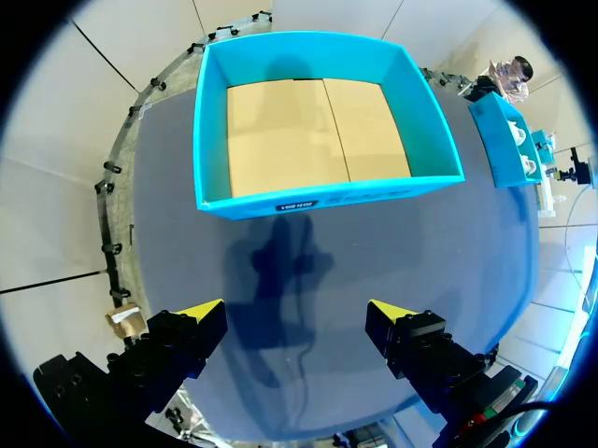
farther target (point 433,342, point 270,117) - Point 270,117.
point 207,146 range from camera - 220 mm.
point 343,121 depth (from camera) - 347 mm.
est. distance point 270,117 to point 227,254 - 270 mm.
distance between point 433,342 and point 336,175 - 319 mm.
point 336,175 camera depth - 344 mm.
